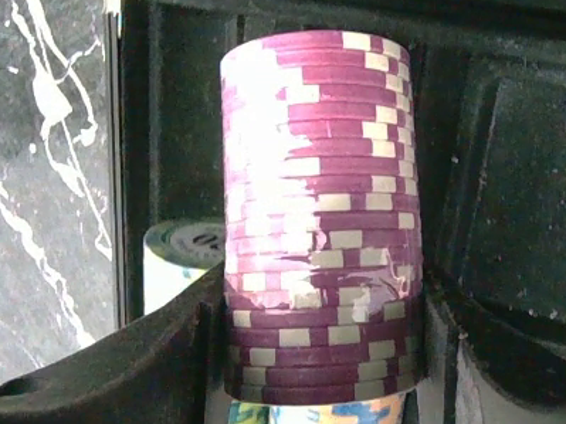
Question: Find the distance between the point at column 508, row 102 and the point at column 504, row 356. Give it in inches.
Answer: The distance separating the point at column 508, row 102 and the point at column 504, row 356 is roughly 4 inches.

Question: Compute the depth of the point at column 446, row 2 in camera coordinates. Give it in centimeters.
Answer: The range from the camera to the point at column 446, row 2 is 13 centimeters.

